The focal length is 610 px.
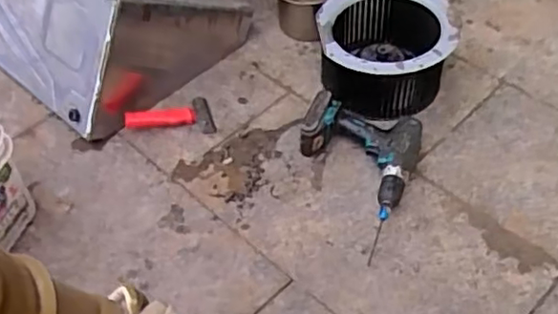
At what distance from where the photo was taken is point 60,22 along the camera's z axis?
3.863 ft

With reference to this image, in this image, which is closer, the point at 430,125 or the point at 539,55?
the point at 430,125

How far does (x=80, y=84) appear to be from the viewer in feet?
3.767

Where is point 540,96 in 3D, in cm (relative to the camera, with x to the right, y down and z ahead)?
(51.1, -11.7, 118.4)

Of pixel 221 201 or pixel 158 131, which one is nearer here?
pixel 221 201

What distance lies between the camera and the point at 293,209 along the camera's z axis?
102.4cm

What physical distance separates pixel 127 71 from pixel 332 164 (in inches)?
18.77

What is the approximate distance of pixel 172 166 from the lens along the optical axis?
1.117 m

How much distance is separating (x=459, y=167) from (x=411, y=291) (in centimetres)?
26.6

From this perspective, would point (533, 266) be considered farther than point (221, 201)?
No

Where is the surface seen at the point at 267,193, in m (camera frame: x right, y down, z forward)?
(-0.020, 0.063, 1.056)

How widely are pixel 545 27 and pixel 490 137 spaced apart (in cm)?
37.7

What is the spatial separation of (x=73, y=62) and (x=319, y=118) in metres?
0.467

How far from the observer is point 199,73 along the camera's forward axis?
1.288 m

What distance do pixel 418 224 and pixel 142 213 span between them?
0.472 m

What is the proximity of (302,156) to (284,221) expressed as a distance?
0.158 m

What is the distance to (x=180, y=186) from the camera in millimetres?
1087

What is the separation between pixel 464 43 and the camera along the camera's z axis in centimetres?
129.7

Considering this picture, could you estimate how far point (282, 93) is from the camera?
1.215 metres

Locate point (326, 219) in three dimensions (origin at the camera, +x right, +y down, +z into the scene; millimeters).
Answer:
(79, 105, 1013)

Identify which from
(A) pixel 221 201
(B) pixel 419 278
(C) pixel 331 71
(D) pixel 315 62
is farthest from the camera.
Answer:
(D) pixel 315 62

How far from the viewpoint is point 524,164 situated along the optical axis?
107.8 centimetres

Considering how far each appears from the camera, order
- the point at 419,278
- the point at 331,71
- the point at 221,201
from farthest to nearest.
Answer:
the point at 331,71, the point at 221,201, the point at 419,278
